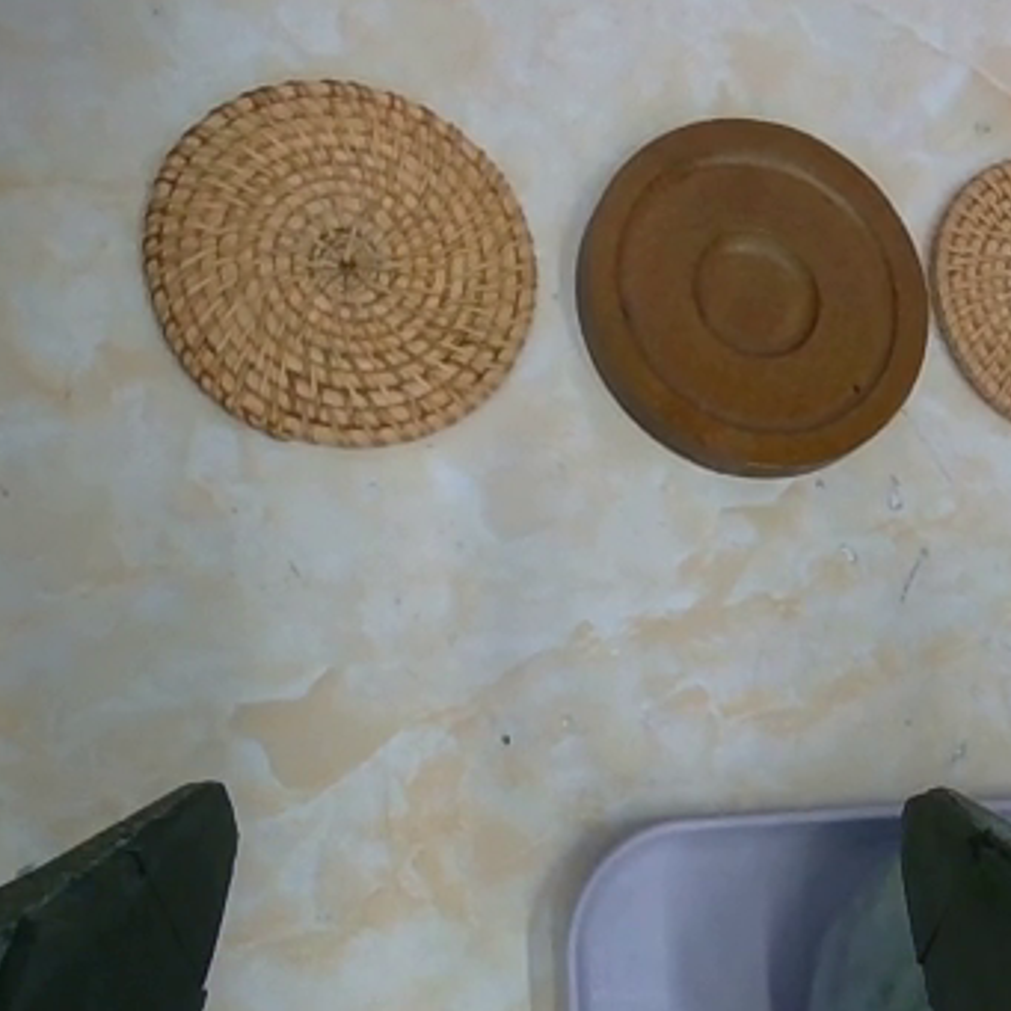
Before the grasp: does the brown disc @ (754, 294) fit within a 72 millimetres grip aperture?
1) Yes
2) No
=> 2) No
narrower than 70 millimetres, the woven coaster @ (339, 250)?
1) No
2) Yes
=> 1) No
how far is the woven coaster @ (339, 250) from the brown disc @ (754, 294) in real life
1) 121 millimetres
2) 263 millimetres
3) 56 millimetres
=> 1) 121 millimetres
